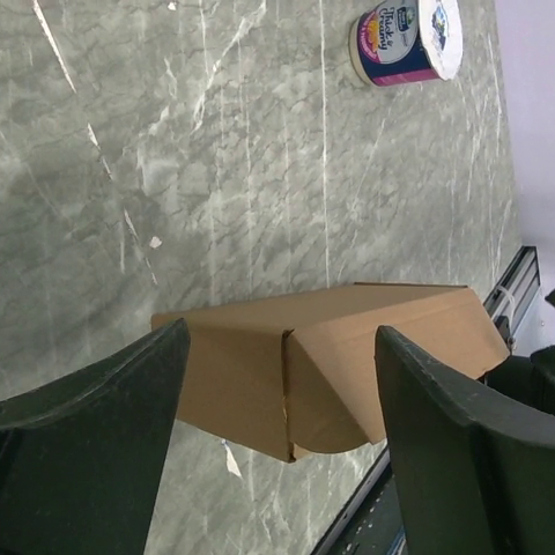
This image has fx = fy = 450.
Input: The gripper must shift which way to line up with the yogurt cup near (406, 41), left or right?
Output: I'd say right.
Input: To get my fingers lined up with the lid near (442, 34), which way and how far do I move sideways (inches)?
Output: Probably 4 inches right.
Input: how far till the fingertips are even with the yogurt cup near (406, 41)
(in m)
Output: 0.24 metres forward.
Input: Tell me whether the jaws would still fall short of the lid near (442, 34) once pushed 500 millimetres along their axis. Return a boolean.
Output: false
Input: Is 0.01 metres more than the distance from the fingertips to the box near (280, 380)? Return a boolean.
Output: false
